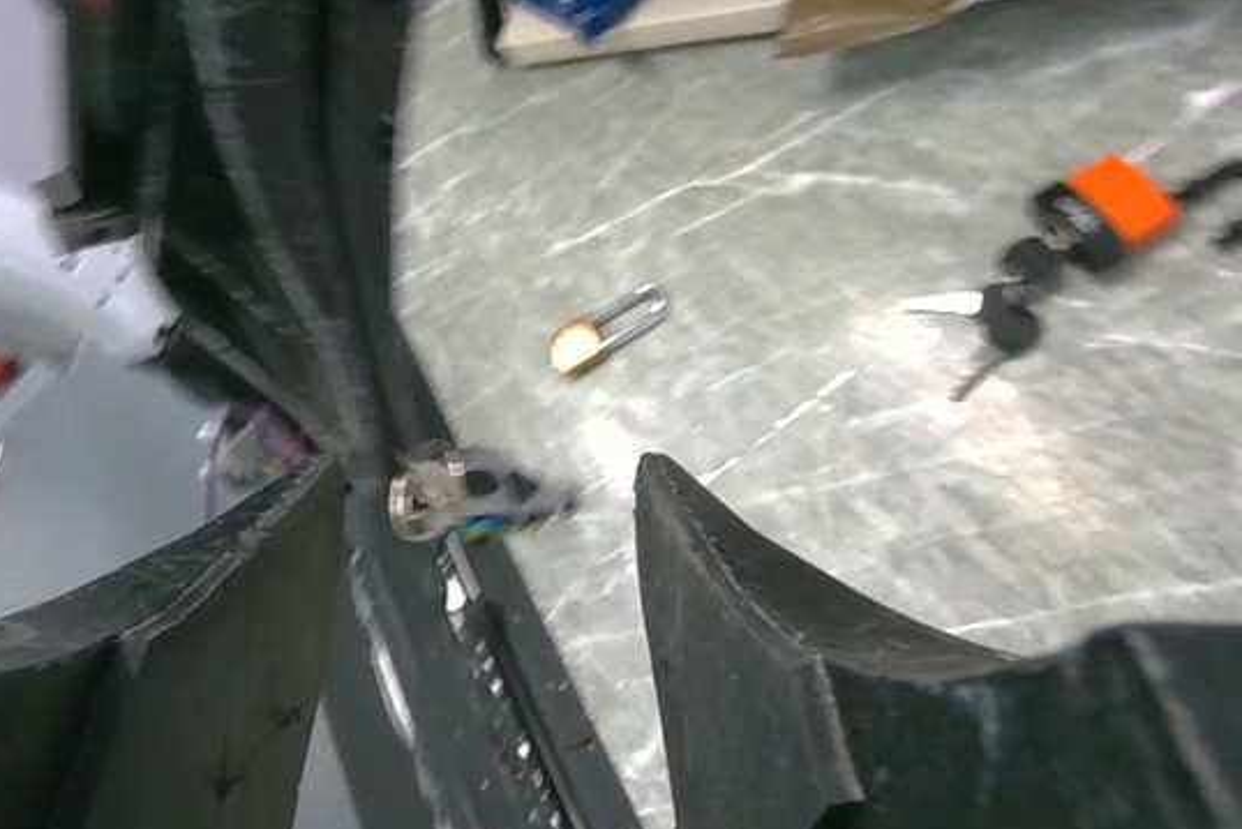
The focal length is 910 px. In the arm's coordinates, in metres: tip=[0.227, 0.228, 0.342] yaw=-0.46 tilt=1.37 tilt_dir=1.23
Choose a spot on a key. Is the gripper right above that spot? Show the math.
Key: at (1007, 324)
Going straight down, the gripper lands at: (910, 684)
Offset right in the image: about 0.074 m
Offset up in the image: about 0.154 m
Image right, in the arm's axes = (cos(yaw), sin(yaw)) = (cos(-0.46), sin(-0.46)) = (0.896, -0.444)
Image up, in the arm's axes = (-sin(yaw), cos(yaw)) = (0.444, 0.896)
Move = offset right * image right + offset up * image up = 0.074 * (0.896, -0.444) + 0.154 * (0.444, 0.896) = (0.135, 0.105) m
New position = tip + move = (0.227, 0.228) + (0.135, 0.105) = (0.362, 0.333) m
Distance to move = sqrt(0.135^2 + 0.105^2) = 0.171 m
Lined up (within 0.02 m)? 0.171 >= 0.02, so no
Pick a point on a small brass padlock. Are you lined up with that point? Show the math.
Small brass padlock: at (582, 342)
Going straight down, the gripper lands at: (910, 684)
Offset right in the image: about -0.154 m
Offset up in the image: about 0.209 m
Image right, in the arm's axes = (cos(yaw), sin(yaw)) = (cos(-0.46), sin(-0.46)) = (0.896, -0.444)
Image up, in the arm's axes = (-sin(yaw), cos(yaw)) = (0.444, 0.896)
Move = offset right * image right + offset up * image up = -0.154 * (0.896, -0.444) + 0.209 * (0.444, 0.896) = (-0.045, 0.256) m
New position = tip + move = (0.227, 0.228) + (-0.045, 0.256) = (0.182, 0.484) m
Distance to move = sqrt((-0.045)^2 + 0.256^2) = 0.260 m
Lined up (within 0.02 m)? 0.260 >= 0.02, so no
